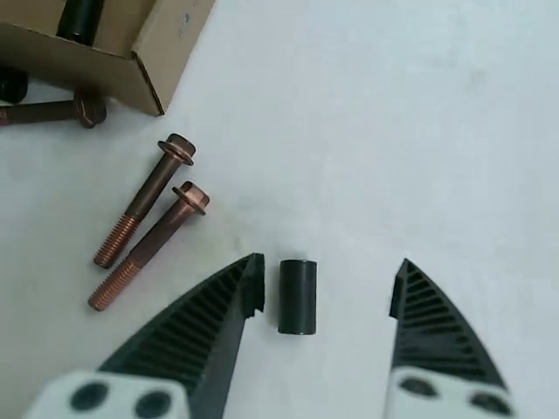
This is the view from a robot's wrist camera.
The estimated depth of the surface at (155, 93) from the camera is 19cm.
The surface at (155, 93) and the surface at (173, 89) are 2cm apart.
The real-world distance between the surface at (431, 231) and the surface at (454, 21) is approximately 14cm.
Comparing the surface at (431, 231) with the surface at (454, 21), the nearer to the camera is the surface at (431, 231).
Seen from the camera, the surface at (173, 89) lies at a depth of 21cm.
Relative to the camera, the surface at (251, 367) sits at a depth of 19cm.
